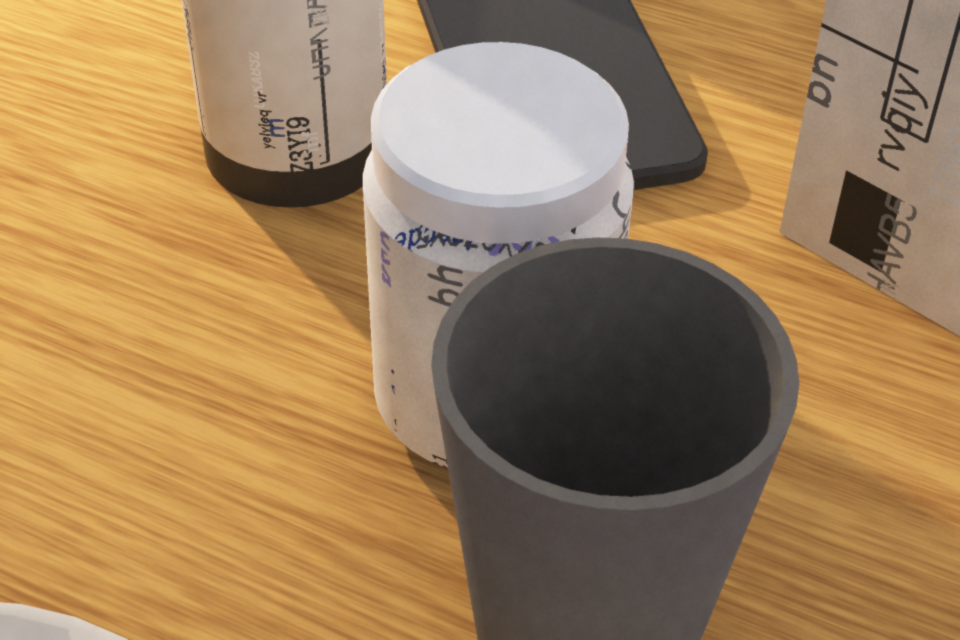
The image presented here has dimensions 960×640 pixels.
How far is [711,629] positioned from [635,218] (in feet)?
0.496

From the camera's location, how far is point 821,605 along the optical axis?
397 mm

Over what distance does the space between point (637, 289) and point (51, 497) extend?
6.87 inches

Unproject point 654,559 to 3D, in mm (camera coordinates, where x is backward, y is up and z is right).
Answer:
(-303, -46, 33)

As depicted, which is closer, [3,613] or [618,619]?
[618,619]

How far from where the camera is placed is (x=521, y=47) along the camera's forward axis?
15.35 inches

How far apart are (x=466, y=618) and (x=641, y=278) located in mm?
106

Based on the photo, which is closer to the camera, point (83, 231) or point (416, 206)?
point (416, 206)

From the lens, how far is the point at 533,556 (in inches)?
12.13

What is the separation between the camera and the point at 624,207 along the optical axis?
37.8cm

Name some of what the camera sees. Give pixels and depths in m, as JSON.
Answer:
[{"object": "cup", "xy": [607, 417], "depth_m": 0.367}]

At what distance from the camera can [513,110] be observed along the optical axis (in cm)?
37.3

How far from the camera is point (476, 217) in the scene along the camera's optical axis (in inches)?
13.97

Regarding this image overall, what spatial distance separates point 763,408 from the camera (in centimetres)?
32.3

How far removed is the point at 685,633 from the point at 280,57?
8.31 inches

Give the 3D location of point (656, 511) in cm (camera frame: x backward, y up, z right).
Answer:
(-28.8, -3.5, 3.2)

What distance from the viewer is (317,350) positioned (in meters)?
0.455

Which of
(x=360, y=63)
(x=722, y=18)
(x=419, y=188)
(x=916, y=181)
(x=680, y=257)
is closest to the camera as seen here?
(x=680, y=257)
